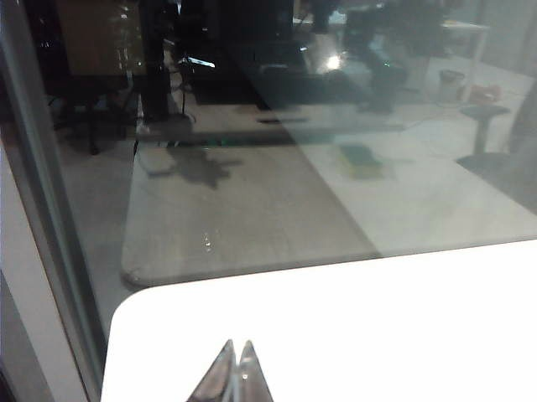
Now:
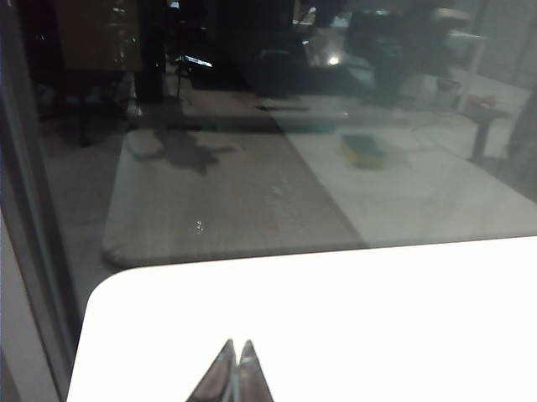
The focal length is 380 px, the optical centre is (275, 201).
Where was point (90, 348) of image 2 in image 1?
[116, 363]
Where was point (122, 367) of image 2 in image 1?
[145, 379]
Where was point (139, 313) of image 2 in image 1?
[157, 330]
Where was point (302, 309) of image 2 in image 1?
[301, 321]
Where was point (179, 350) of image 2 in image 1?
[193, 362]
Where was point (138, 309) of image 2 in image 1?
[156, 326]
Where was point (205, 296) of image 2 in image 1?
[215, 312]
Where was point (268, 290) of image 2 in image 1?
[271, 304]
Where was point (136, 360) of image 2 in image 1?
[157, 372]
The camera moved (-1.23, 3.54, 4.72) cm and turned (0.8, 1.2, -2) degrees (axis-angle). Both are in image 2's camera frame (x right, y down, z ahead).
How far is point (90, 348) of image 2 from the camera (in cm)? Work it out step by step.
Same point in image 1: (116, 363)
Lens distortion: small
Corrected for the turn = (116, 363) rotated by (-0.8, -1.2, 2) degrees = (100, 365)
Parallax in y = 365 - 348 = 17 px
Pixels from centre = 365 - 201 = 164 px
Depth = (focal length × move down - pixels from centre × move ahead) / parallax = (380 × 3.54 - 164 × 4.72) / 17 = (1345.2 - 774.08) / 17 = 571.12 / 17 = 33.6 cm
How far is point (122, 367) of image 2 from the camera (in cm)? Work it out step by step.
Same point in image 1: (145, 379)
Lens distortion: small
Corrected for the turn = (145, 379) rotated by (-0.8, -1.2, 2) degrees = (129, 382)
Parallax in y = 382 - 367 = 15 px
Pixels from centre = 382 - 201 = 181 px
Depth = (focal length × move down - pixels from centre × move ahead) / parallax = (380 × 3.54 - 181 × 4.72) / 15 = (1345.2 - 854.32) / 15 = 490.88 / 15 = 32.7 cm
